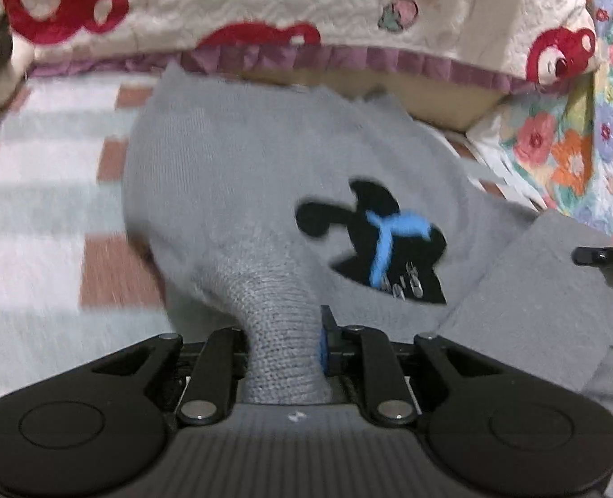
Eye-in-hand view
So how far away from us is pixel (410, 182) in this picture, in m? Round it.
0.45

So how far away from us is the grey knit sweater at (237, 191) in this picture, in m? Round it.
0.31

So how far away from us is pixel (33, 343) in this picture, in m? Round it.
0.17

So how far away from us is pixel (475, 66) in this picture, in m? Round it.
0.54

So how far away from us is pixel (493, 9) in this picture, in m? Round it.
0.45

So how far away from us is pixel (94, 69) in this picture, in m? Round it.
0.37

